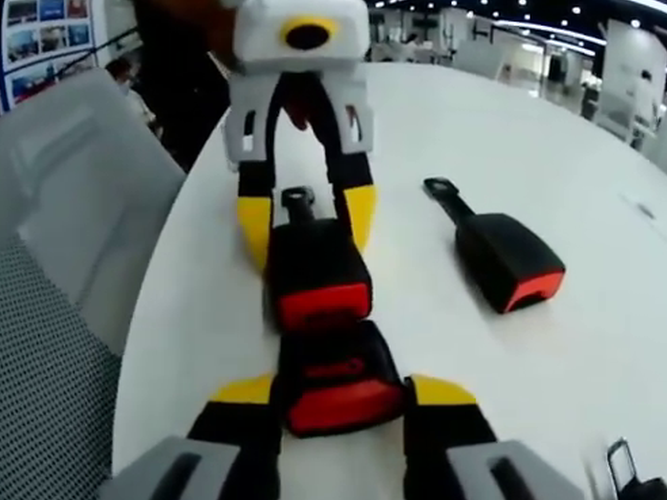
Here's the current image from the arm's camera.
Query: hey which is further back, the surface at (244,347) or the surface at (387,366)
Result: The surface at (244,347) is farther.
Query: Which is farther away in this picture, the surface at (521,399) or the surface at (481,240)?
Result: I think the surface at (481,240).
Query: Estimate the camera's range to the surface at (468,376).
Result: The depth is 12.2 centimeters.
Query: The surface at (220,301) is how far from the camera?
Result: It's 16.7 centimeters away.
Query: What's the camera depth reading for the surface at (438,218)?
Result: The surface at (438,218) sits about 21.8 centimeters away.
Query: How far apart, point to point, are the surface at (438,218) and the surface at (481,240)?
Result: Roughly 6.3 centimeters.
